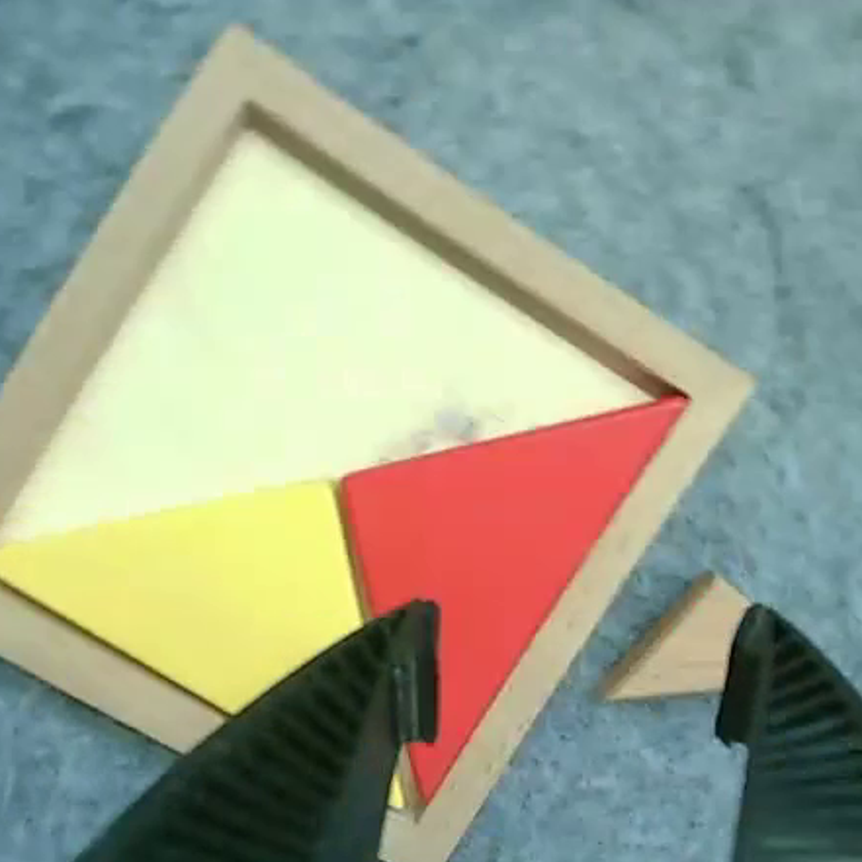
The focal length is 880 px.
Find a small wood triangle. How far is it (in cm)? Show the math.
Position in the image: (677, 647)
Endpoints: (648, 698), (742, 596)
Size in the image = sqrt((742 - 648)**2 + (698 - 596)**2) = 139 px
Physical size ~ 2.8 cm
Depth = focal length * physical size / size in the image = 880 * 2.8 / 139 = 17.7 cm
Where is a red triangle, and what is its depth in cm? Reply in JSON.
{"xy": [515, 509], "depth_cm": 17.0}
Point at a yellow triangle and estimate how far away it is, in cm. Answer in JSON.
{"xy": [180, 581], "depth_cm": 16.8}
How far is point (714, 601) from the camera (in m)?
0.174
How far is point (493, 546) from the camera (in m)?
0.171
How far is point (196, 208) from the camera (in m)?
0.165
